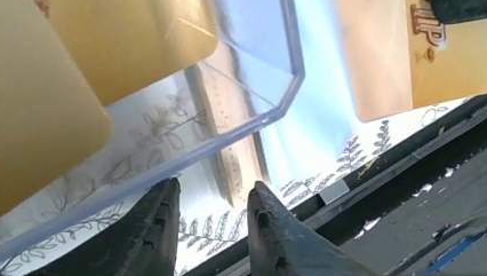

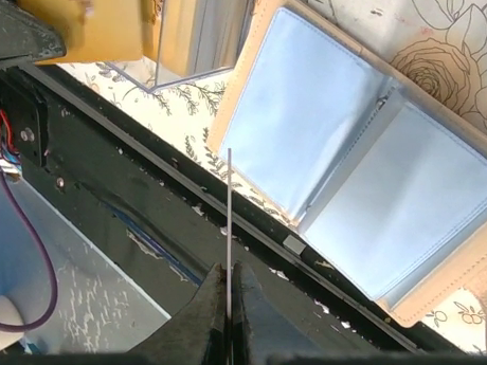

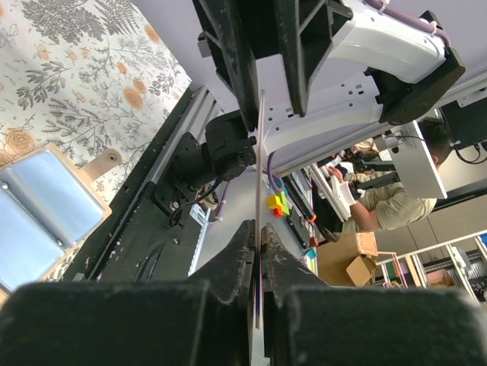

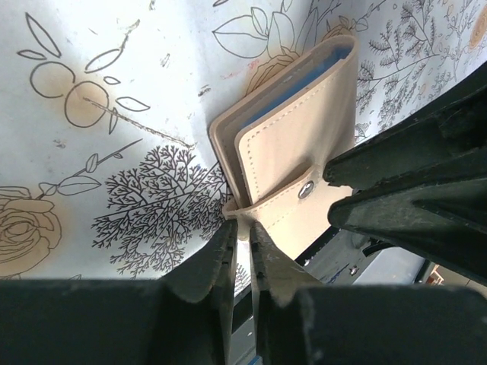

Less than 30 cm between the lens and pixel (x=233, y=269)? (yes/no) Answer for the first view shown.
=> yes
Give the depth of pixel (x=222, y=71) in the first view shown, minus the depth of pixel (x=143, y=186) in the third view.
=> -34.5 cm
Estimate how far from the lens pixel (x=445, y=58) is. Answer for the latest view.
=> 25.6 cm
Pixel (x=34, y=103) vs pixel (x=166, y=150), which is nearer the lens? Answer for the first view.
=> pixel (x=34, y=103)
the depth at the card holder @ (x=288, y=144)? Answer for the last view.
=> 13.4 cm
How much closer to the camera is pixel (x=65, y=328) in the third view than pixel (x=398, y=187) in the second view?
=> 17.9 cm
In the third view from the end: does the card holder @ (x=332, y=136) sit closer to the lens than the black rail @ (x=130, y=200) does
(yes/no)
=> yes
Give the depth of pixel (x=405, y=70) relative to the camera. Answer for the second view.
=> 20.3 cm
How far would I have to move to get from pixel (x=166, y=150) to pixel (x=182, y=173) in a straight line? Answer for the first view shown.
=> 1.1 cm
